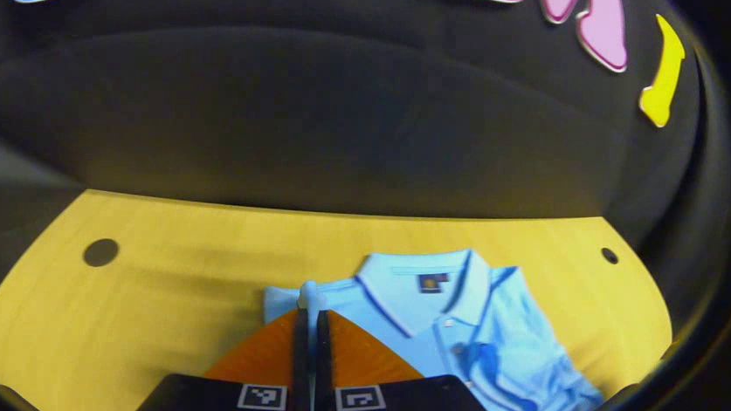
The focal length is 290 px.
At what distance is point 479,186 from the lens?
33.9cm

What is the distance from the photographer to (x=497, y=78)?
20.9cm

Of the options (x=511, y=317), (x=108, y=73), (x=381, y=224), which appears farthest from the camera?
(x=381, y=224)

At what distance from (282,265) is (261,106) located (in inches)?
7.37

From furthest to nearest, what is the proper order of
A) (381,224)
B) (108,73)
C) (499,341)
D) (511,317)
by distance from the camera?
(381,224)
(511,317)
(499,341)
(108,73)

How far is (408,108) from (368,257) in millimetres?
193

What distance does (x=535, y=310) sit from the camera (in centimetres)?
25.9

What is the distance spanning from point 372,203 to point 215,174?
0.193 metres

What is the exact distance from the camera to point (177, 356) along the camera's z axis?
0.572ft

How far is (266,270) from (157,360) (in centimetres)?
16.4

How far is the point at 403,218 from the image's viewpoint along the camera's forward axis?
15.63 inches

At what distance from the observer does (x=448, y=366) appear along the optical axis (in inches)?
8.41

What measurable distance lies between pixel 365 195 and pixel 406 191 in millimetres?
49

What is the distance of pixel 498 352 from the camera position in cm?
21.6

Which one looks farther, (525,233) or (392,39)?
(525,233)

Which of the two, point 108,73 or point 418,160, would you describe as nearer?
point 108,73

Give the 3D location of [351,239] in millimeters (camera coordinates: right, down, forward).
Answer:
(-17, 48, 346)

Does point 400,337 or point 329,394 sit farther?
point 400,337

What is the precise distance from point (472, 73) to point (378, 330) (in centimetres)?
27.8

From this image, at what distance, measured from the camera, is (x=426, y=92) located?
0.218 metres

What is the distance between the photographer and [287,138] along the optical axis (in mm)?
248

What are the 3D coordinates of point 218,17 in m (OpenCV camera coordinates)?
(-0.098, -0.151, 0.136)

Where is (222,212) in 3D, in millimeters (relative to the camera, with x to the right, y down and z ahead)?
(-182, 12, 330)
